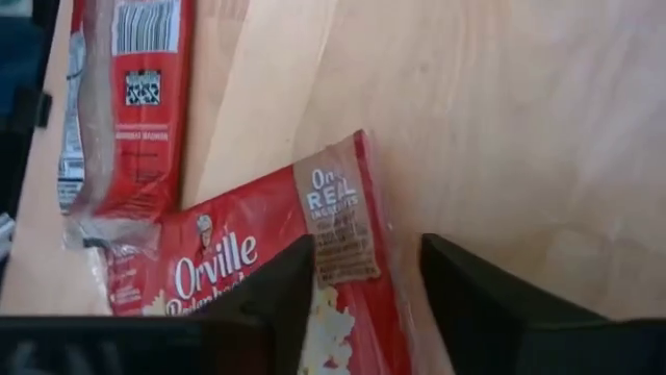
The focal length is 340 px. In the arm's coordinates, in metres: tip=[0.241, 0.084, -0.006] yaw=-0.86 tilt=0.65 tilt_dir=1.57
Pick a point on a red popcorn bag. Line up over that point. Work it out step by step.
Red popcorn bag: pixel (130, 114)
Going straight down, the gripper lands at: (367, 247)
Error right in the image ≈ -0.115 m
Error up in the image ≈ 0.055 m
Image right, in the arm's axes = (cos(yaw), sin(yaw)) = (cos(-0.86), sin(-0.86)) = (0.652, -0.758)
Image up, in the arm's axes = (-sin(yaw), cos(yaw)) = (0.758, 0.652)
Move = error right * image right + error up * image up = -0.115 * (0.652, -0.758) + 0.055 * (0.758, 0.652) = (-0.033, 0.123) m
Goal = tip + move = (0.241, 0.084) + (-0.033, 0.123) = (0.208, 0.207) m
Distance to move = sqrt((-0.033)^2 + 0.123^2) = 0.127 m
Lined up to begin with (within 0.02 m)? 0.127 >= 0.02, so no
